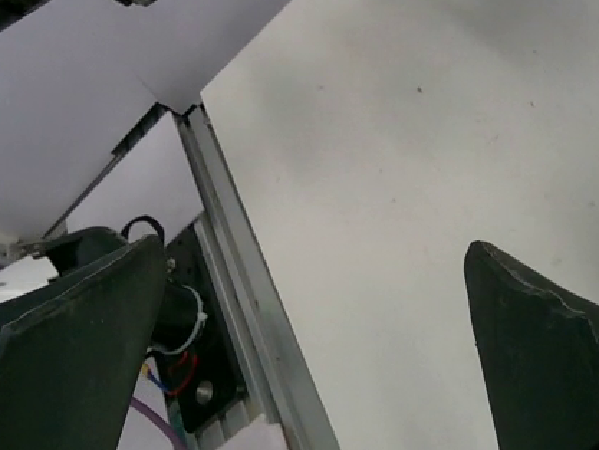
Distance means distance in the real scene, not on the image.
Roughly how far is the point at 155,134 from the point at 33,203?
20.4 centimetres

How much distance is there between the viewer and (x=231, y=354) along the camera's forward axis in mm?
510

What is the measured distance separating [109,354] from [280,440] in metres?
0.363

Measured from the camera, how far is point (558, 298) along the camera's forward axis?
3.85 inches

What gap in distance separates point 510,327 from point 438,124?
0.369 metres

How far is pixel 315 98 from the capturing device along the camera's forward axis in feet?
1.854

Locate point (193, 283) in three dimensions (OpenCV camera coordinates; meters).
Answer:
(-0.106, 0.058, 0.578)

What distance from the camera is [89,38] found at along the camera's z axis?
2.139 feet

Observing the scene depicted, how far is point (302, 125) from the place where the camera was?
1.850 feet

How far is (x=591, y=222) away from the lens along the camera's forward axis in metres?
0.352

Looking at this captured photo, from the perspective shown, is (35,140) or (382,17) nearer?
(382,17)

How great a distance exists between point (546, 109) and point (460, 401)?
8.53 inches

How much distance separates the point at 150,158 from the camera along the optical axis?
0.722m

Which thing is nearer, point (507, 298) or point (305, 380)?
point (507, 298)

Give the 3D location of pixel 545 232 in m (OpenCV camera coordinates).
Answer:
(0.166, 0.005, 0.370)

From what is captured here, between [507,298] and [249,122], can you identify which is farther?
[249,122]

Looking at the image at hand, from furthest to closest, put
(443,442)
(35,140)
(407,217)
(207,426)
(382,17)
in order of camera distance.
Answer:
(35,140) > (382,17) > (207,426) > (407,217) > (443,442)

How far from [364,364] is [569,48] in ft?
0.931

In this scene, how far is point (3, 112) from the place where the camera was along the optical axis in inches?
26.68

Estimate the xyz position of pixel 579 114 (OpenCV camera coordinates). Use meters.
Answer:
(0.198, -0.078, 0.380)

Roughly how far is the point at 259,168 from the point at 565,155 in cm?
30.6

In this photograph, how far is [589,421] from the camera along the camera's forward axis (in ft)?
0.251

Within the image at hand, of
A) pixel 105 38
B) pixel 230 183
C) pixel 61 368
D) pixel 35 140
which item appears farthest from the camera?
pixel 35 140
